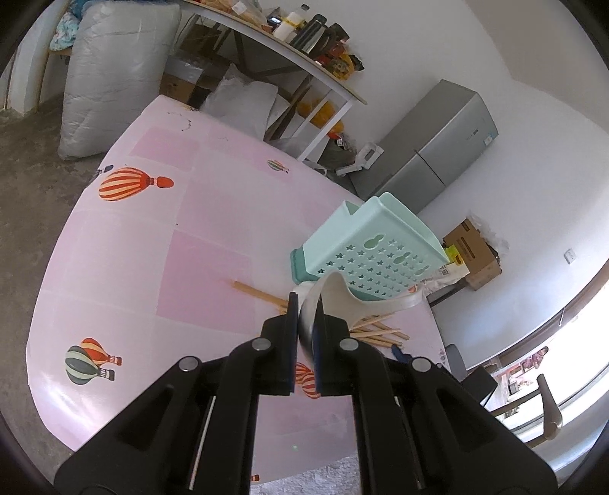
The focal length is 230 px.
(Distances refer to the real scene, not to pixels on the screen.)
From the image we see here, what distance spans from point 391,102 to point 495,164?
4.265 feet

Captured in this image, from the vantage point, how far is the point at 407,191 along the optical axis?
2142 mm

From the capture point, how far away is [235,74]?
1161 millimetres

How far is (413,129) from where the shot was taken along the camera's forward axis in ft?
6.43

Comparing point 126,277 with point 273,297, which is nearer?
point 126,277

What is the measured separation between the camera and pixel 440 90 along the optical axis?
175.7cm

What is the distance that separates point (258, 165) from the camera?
420 millimetres

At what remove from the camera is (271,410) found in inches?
6.55

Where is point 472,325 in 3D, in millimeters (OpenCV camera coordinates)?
(1425, 707, 1536)

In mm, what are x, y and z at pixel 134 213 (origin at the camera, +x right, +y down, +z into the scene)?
(-179, -31, 194)

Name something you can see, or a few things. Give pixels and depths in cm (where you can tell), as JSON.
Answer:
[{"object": "white plastic spoon", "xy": [342, 297]}, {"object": "chair", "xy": [550, 414]}, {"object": "mint-green utensil holder", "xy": [375, 251], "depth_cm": 25.9}, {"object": "grey fridge", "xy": [437, 149], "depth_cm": 180.1}, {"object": "pink tablecloth", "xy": [152, 248], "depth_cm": 18.9}, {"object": "cardboard box", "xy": [474, 251], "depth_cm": 148.0}]

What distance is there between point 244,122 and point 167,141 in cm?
126.8

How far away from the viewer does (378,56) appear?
5.469 feet

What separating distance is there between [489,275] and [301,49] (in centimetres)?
202.0

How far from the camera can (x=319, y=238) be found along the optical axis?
0.29m

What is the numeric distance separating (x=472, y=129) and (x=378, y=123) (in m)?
1.03

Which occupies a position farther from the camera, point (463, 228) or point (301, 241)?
point (463, 228)

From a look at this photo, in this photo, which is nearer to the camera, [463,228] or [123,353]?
[123,353]
